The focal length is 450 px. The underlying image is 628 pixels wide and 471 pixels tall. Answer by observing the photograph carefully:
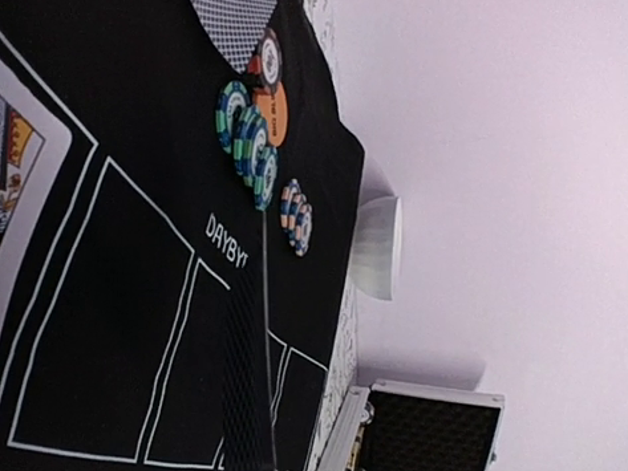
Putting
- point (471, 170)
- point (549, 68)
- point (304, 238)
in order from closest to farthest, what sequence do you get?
1. point (304, 238)
2. point (549, 68)
3. point (471, 170)

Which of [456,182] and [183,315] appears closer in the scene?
[183,315]

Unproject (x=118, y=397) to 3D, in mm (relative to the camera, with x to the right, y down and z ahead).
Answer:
(-69, 58, 144)

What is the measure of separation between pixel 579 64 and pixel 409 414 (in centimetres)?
52.7

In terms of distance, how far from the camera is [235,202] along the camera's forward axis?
237 millimetres

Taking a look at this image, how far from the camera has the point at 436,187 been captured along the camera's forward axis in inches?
20.76

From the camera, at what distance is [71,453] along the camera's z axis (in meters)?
0.118

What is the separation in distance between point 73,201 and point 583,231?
0.562m

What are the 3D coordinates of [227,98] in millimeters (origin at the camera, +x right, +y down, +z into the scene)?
(-42, -68, 215)

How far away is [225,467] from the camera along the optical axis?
23.1 centimetres

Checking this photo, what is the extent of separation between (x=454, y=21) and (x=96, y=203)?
0.415 m

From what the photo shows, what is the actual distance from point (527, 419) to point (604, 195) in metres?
0.443

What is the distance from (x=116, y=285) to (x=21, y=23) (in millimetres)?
90

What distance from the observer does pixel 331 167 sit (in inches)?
16.52

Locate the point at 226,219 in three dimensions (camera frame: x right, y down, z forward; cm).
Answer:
(-4.4, -0.8, 22.6)

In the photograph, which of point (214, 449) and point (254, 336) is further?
point (254, 336)

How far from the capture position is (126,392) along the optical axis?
149 millimetres

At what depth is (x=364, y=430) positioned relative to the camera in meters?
0.648

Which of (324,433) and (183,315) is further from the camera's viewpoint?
(324,433)

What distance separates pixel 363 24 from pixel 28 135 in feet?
1.363

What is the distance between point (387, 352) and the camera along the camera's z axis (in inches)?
27.33

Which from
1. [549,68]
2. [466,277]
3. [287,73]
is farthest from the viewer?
[466,277]

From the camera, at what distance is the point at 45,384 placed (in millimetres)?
110
